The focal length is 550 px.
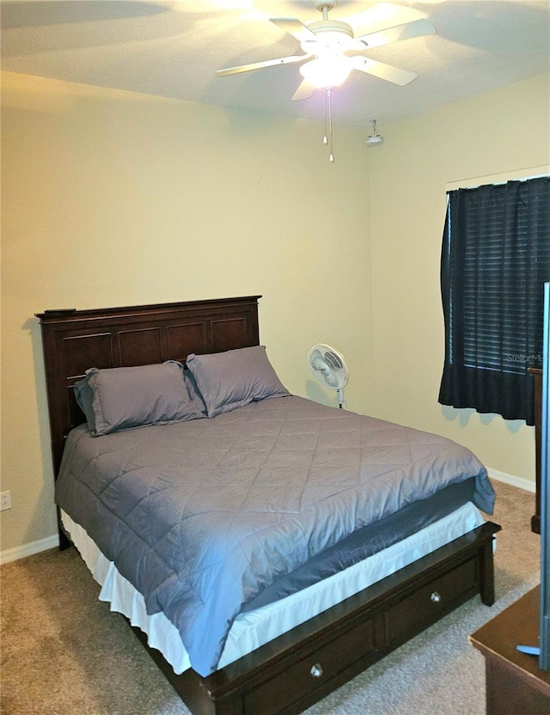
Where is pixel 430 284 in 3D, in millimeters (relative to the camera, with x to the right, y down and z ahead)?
(1205, -564, 4254)

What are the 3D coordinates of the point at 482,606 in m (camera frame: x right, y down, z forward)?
(0.95, 1.14, 2.51)

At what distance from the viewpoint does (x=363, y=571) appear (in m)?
2.13

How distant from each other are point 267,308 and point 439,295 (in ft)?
4.35

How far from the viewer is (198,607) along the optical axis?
1.79 meters

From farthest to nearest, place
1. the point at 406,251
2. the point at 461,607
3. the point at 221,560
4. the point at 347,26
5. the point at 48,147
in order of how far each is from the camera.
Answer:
the point at 406,251 → the point at 48,147 → the point at 461,607 → the point at 347,26 → the point at 221,560

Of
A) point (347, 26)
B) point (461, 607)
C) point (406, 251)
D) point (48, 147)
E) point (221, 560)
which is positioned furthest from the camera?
point (406, 251)

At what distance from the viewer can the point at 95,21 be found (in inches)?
92.0

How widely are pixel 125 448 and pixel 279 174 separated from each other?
2.38 metres

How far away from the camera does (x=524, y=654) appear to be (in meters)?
1.17

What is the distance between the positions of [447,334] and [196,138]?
2282mm

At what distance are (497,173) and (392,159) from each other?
3.13 ft

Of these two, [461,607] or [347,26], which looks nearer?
[347,26]

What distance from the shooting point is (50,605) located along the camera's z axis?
107 inches

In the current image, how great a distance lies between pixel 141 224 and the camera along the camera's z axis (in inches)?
137

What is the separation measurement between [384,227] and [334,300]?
0.74 metres

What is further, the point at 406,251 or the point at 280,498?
the point at 406,251

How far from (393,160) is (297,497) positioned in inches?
127

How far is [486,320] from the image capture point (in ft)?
12.6

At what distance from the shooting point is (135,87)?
10.7 ft

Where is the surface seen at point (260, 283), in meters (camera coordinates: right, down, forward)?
(-0.11, -0.55, 4.07)

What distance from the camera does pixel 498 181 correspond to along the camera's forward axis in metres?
3.70

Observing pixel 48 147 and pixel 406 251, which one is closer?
pixel 48 147
